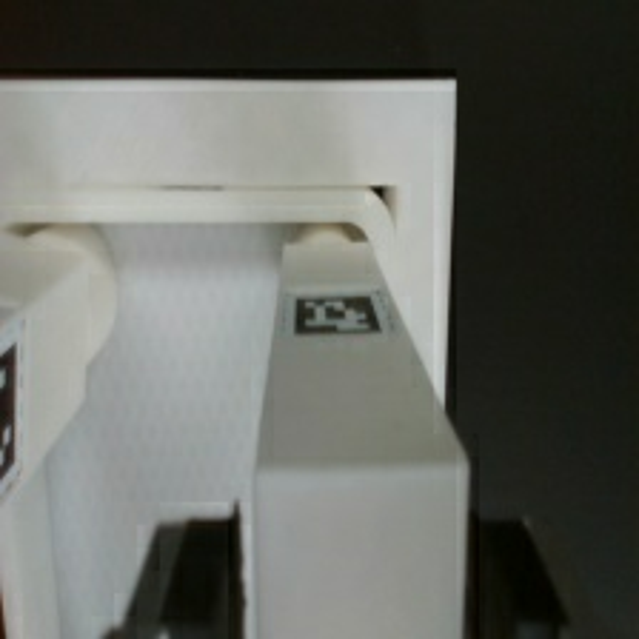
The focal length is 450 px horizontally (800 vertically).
1. Which of these two is further from the camera: the point at (509, 480), the point at (246, 69)?
the point at (509, 480)
2. how far away is the point at (472, 118) from the point at (246, 69)
about 9.3 centimeters
3. Estimate, in the real 3D scene, the distance from the point at (534, 397) to the point at (355, 32).
about 12.2 centimeters
4. Are the camera and the point at (355, 32) more than 40 centimeters apart? Write 1 for yes and 0 for no.
0
5. How far from the camera would you say the point at (620, 135) is?
about 19.2 centimeters
6. Tell me the distance between the point at (509, 480) and the point at (469, 255).
about 6.5 centimeters
7. What's the z-distance of the point at (469, 255) from the camera?
about 19.6 centimeters
